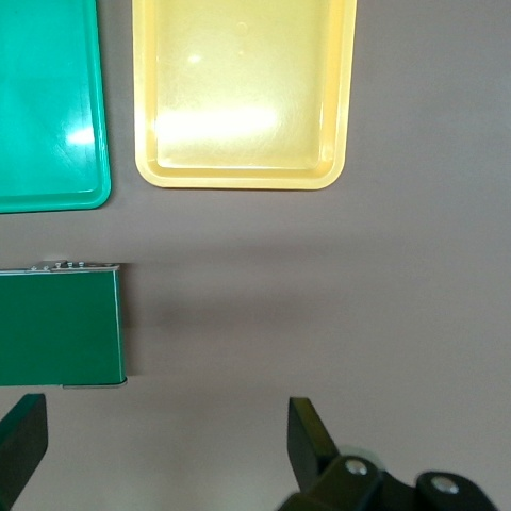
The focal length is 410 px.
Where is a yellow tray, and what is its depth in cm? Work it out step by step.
Location: (244, 96)
Endpoints: (134, 95), (349, 95)
Span in pixels = 349 - 134 = 215 px
True span ≈ 26.7 cm
Depth = focal length · true span / span in pixels = 410 · 26.7 / 215 = 50.9 cm
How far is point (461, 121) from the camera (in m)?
0.530
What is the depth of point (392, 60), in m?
0.517
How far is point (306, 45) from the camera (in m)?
0.513
